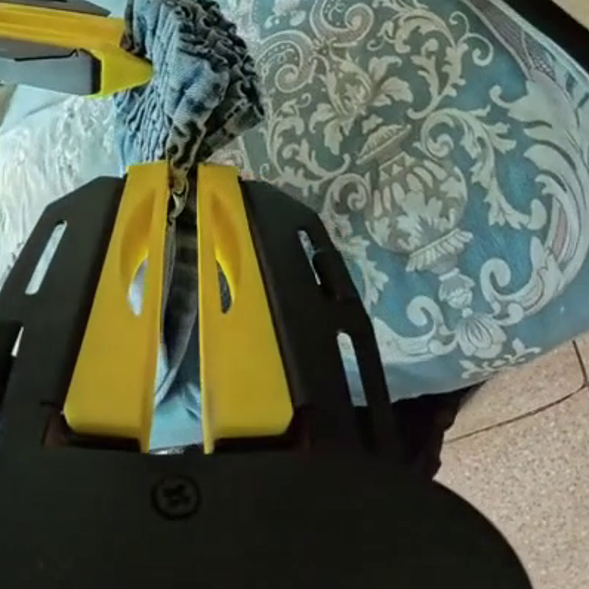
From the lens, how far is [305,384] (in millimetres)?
74

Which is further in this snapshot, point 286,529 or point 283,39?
point 283,39

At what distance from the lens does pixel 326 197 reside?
384mm

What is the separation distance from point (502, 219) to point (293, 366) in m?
0.28

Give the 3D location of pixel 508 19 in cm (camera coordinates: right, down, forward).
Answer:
(19.7, -20.7, 28.2)

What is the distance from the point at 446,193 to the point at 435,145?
41mm

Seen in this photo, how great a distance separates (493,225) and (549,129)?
8.4 centimetres

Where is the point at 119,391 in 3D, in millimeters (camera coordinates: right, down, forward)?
(-28, 17, 66)

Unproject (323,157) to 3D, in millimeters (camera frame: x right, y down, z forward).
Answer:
(31, -128, 386)

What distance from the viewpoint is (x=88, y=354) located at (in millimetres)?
68

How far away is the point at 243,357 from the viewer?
0.08 m

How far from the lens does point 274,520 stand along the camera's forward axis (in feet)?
0.18

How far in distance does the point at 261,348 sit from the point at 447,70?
0.34m

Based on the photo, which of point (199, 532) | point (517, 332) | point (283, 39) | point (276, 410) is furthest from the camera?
point (283, 39)

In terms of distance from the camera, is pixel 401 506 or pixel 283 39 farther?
pixel 283 39

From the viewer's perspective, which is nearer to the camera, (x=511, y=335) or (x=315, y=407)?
(x=315, y=407)

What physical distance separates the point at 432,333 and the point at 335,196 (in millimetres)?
148

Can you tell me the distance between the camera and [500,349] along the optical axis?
322 millimetres

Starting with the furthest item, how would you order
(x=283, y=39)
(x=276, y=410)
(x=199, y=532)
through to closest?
(x=283, y=39) → (x=276, y=410) → (x=199, y=532)

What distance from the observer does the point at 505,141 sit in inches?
11.60

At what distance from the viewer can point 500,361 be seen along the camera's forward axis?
327mm

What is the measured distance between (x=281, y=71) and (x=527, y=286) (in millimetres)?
325

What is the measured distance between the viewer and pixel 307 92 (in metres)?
0.40
